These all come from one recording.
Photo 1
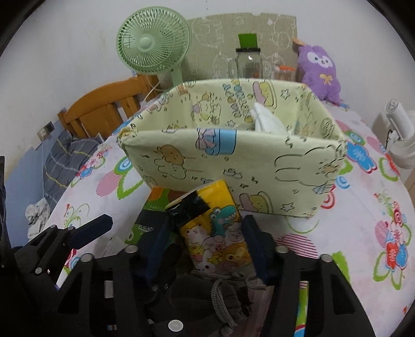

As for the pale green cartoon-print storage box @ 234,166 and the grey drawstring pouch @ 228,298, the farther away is the pale green cartoon-print storage box.
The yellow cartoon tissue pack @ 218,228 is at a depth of 11.7cm.
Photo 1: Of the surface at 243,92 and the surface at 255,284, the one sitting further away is the surface at 243,92.
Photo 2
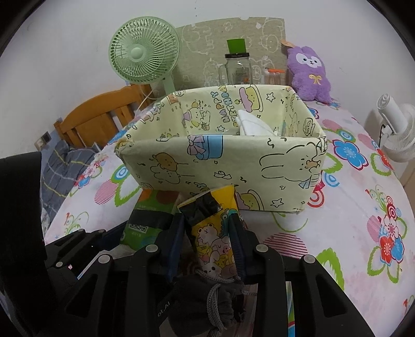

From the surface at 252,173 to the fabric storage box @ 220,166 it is 2.6cm.
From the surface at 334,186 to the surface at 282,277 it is 18.4cm.
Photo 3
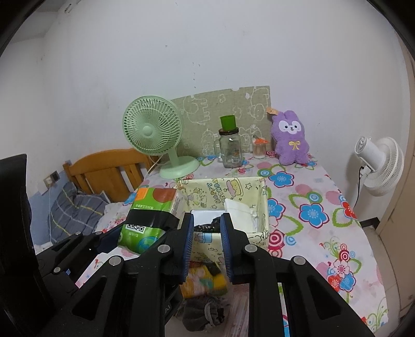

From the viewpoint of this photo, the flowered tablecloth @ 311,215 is 31.1cm away.
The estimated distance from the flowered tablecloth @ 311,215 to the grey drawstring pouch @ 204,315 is 31.0cm.
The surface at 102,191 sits 95.7cm from the camera.
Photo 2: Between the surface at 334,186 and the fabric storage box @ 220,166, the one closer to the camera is the fabric storage box @ 220,166.
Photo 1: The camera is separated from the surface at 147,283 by 6.4cm.
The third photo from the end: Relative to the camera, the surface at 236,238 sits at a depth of 11.6cm.
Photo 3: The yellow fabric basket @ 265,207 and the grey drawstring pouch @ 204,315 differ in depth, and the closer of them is the grey drawstring pouch.
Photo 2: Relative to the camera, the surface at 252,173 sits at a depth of 12.4cm.
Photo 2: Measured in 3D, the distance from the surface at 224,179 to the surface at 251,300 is 11.1cm.
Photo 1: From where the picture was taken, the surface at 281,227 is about 14.6cm away.
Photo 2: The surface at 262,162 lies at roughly 11.4cm from the camera.
